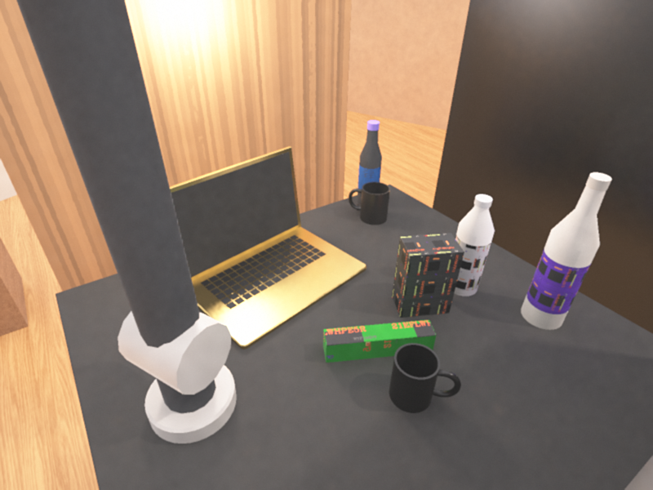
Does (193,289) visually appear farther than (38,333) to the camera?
No

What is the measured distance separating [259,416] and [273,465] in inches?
3.15

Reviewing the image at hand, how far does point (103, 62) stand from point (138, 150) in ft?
0.256

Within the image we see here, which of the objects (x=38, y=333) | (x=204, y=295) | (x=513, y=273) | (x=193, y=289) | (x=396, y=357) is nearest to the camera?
(x=193, y=289)

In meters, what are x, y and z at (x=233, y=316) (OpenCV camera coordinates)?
(-0.177, 0.137, 0.794)

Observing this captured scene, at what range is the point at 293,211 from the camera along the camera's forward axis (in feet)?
3.357

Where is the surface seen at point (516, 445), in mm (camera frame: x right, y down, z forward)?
(276, 291, 604)

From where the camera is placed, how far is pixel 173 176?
1.142 metres

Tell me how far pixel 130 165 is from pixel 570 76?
1.018 metres

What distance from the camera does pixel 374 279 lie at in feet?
2.980

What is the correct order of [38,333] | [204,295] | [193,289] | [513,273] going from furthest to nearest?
1. [38,333]
2. [513,273]
3. [204,295]
4. [193,289]

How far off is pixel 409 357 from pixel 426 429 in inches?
4.25

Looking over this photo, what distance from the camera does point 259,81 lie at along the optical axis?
3.778 ft

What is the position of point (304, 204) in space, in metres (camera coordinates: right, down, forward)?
(-0.079, -0.142, 1.462)

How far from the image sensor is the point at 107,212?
40.7cm

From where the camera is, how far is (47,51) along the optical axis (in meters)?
0.323

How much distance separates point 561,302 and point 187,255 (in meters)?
0.722

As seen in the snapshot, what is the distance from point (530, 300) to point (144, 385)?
27.83 inches

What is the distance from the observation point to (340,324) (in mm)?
797

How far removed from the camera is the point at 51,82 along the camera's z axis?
13.37 inches

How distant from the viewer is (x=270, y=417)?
0.635 meters

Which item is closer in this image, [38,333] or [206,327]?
[206,327]

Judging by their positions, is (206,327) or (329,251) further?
(329,251)
